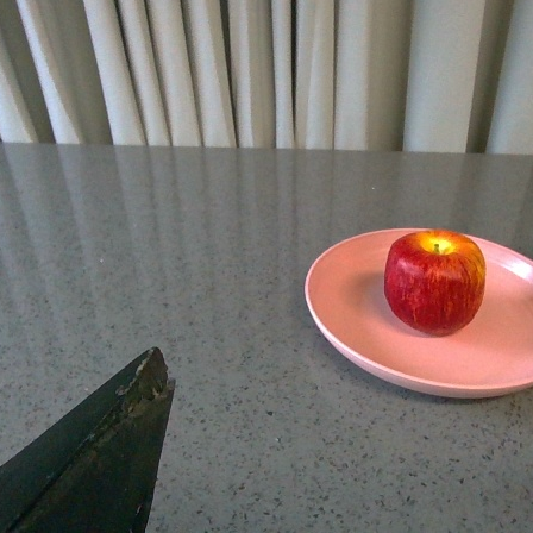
the apple offset left or right of the jaws - Right 69 mm.
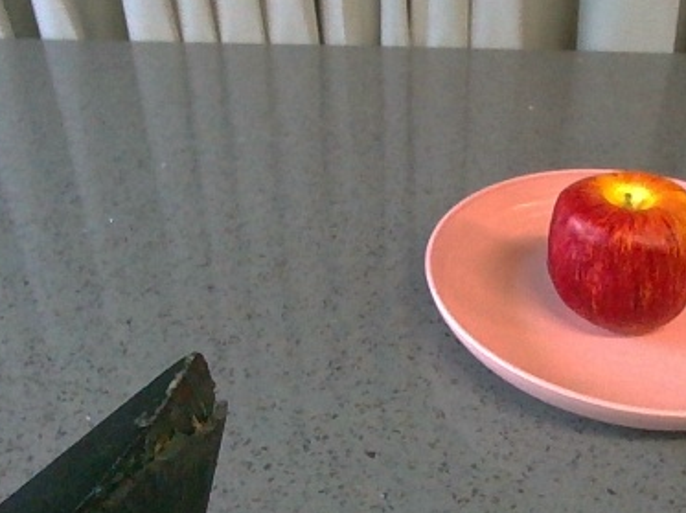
the apple offset left or right of the jaws - Right 66 mm.
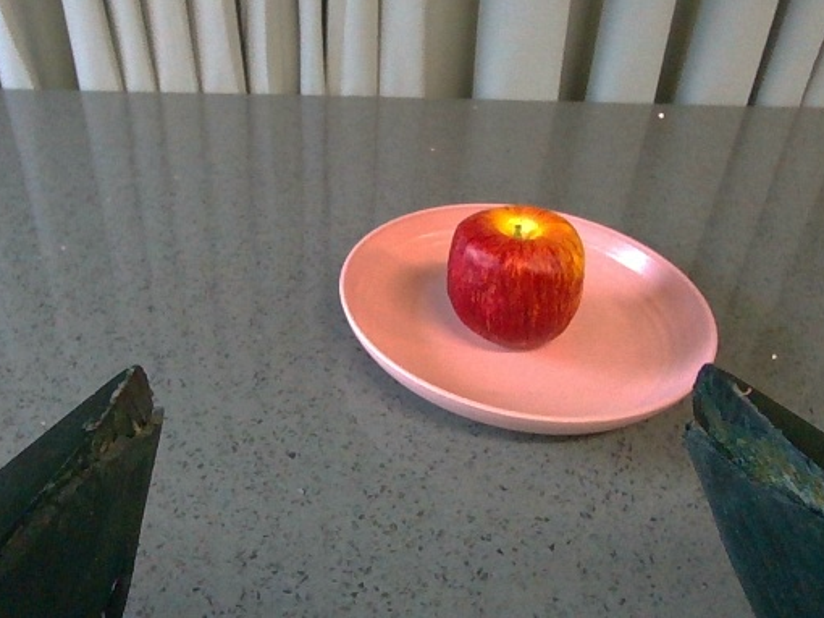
the plate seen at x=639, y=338 offset left or right of the jaws - Right 144 mm.
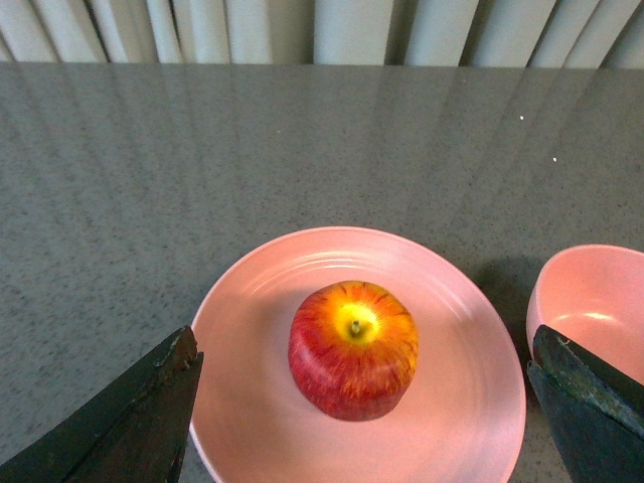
the bowl seen at x=589, y=287 offset left or right of the jaws - Right 178 mm.
